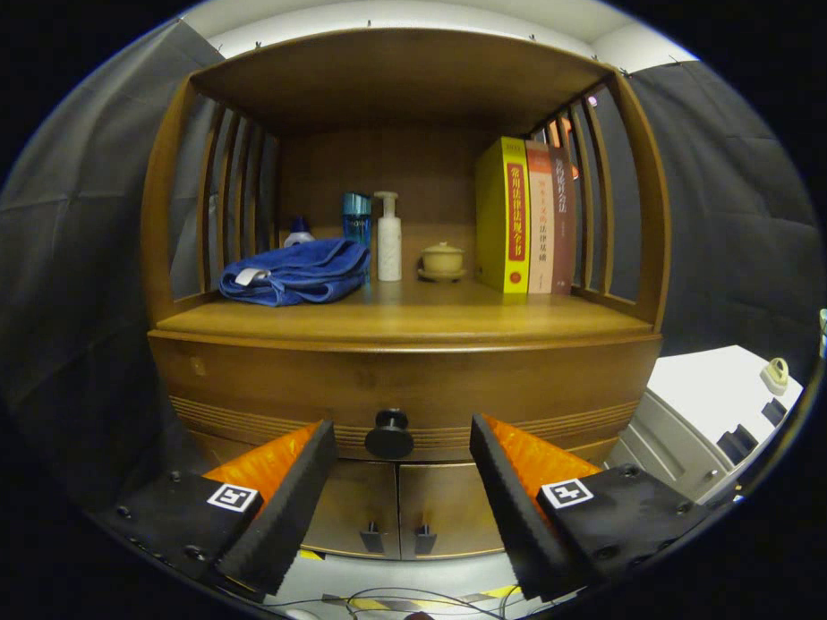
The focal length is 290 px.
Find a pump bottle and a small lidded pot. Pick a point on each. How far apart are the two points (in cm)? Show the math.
Pump bottle: pixel (388, 237), depth: about 55.6 cm
Small lidded pot: pixel (442, 261), depth: about 53.1 cm
Difference in the image plane: about 11.7 cm
Depth difference = 55.6 - 53.1 = 2.5 cm
Straight-line distance = sqrt(difference in the image plane^2 + depth difference^2) = sqrt(11.7^2 + 2.5^2) = 12.0 cm
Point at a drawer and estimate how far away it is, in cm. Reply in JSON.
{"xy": [405, 387], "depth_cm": 24.8}
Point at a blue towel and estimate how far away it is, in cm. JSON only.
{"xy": [296, 273], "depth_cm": 34.8}
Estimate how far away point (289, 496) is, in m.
0.075
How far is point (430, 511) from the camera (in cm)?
29.5
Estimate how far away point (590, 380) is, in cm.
24.5
